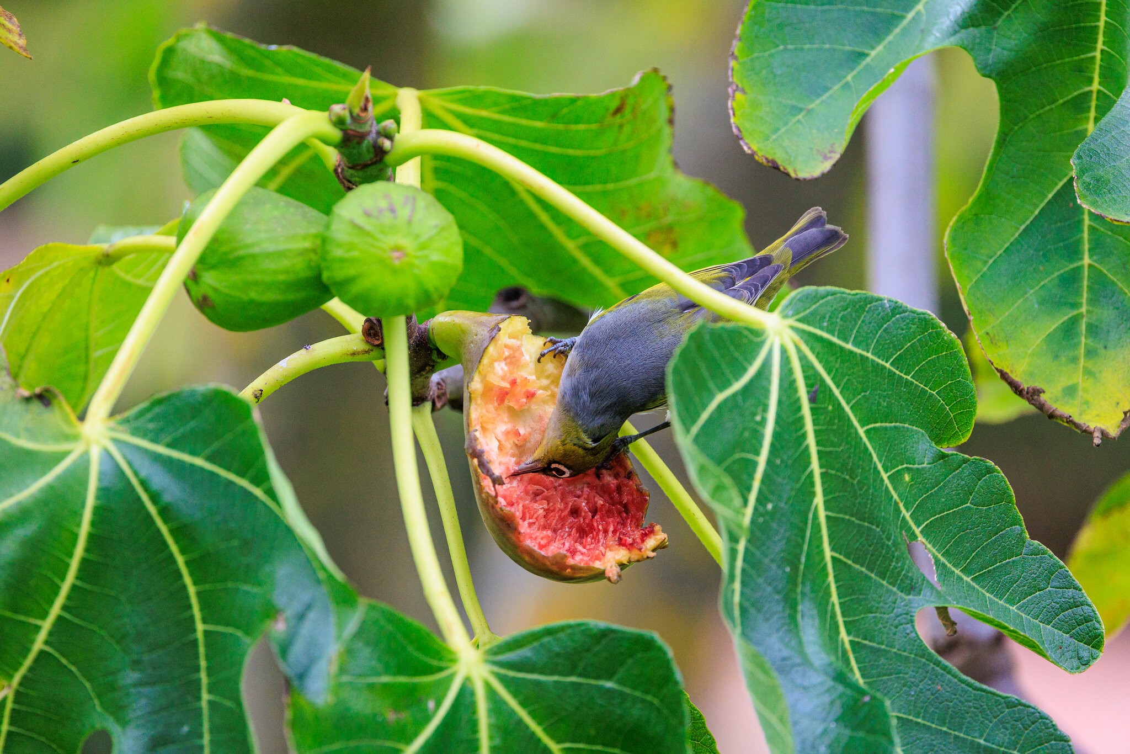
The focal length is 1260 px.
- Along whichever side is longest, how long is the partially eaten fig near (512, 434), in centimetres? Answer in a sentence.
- I'd guess 8.2 centimetres.
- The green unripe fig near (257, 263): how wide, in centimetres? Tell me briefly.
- 3.5 centimetres, roughly.
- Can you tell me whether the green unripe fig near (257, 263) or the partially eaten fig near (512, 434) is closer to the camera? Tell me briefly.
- The green unripe fig, it seems.
